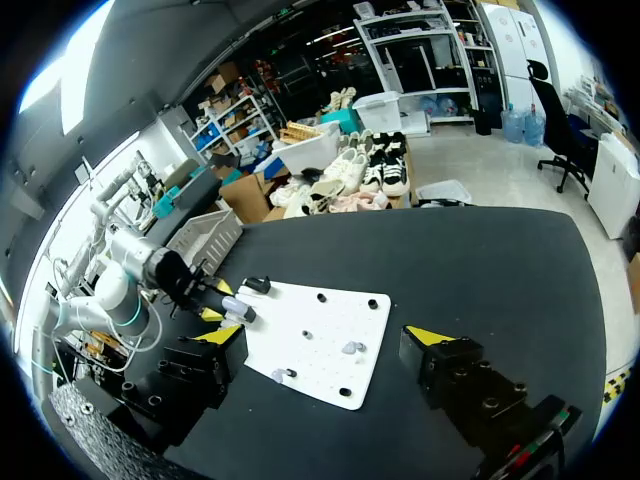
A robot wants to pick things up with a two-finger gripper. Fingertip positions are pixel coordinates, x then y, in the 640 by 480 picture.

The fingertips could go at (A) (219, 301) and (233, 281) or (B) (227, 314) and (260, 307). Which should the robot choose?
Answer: A

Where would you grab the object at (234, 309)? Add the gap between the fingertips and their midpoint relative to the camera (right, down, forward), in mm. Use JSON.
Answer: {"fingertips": [[216, 303], [248, 294]], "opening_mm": 82, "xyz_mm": [-165, 86, 343]}

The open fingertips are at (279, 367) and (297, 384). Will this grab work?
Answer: Yes

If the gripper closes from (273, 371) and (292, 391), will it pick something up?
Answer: Yes

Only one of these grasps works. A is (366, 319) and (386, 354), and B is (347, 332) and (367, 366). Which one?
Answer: B

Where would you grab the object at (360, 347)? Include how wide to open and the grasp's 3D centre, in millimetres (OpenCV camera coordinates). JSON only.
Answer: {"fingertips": [[349, 337], [361, 362]], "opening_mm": 38, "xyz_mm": [38, 122, 238]}

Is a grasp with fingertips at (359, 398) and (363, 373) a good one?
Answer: No

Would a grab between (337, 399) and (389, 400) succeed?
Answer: No

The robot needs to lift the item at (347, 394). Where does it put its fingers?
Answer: [[344, 404], [348, 380]]

